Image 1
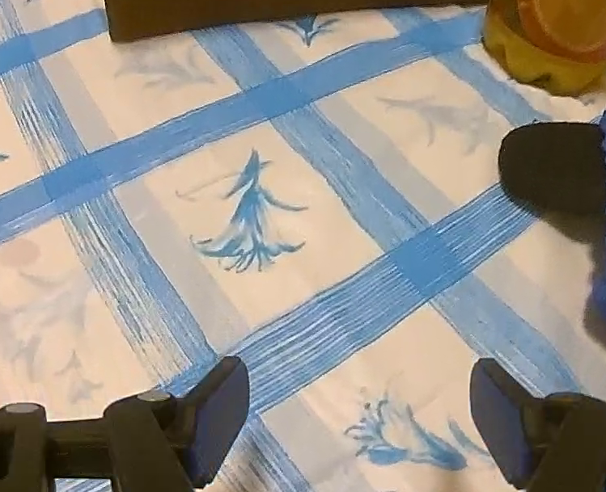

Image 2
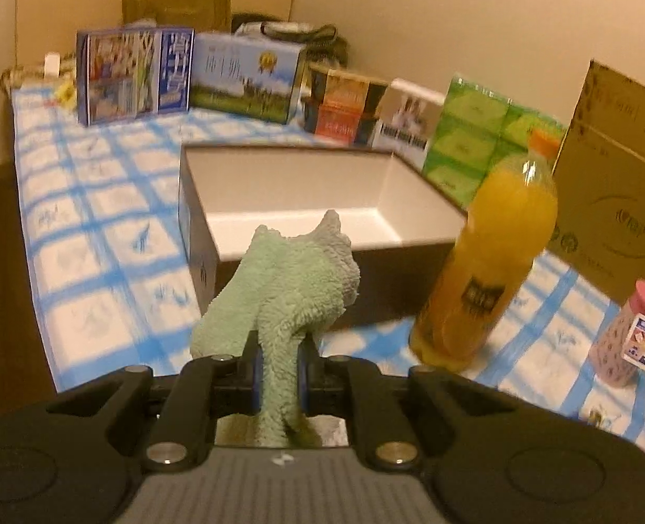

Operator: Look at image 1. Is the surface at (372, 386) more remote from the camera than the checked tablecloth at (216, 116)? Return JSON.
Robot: {"estimate": false}
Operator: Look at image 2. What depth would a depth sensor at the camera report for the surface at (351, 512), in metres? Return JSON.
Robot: {"estimate_m": 0.047}
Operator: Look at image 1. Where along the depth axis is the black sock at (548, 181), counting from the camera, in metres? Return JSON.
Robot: {"estimate_m": 0.267}
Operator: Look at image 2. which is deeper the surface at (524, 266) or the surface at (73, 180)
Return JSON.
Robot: {"estimate": "surface at (73, 180)"}
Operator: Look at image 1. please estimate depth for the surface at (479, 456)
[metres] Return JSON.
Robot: {"estimate_m": 0.206}
